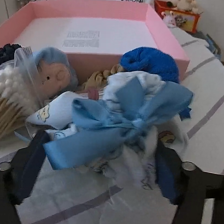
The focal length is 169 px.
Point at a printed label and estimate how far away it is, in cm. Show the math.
Pixel: (82, 38)
Edges: (65, 39), (99, 39)
Span in the image = 99 - 65 = 34 px
Actual span ~ 6.8 cm
Depth = focal length * actual span / span in the image = 169 * 6.8 / 34 = 33.8 cm
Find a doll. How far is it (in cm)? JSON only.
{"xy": [54, 75], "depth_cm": 17.0}
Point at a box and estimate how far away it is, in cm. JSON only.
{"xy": [168, 34], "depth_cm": 25.3}
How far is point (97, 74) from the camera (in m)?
0.202
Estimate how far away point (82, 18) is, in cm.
39.8
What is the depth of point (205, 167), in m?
0.137
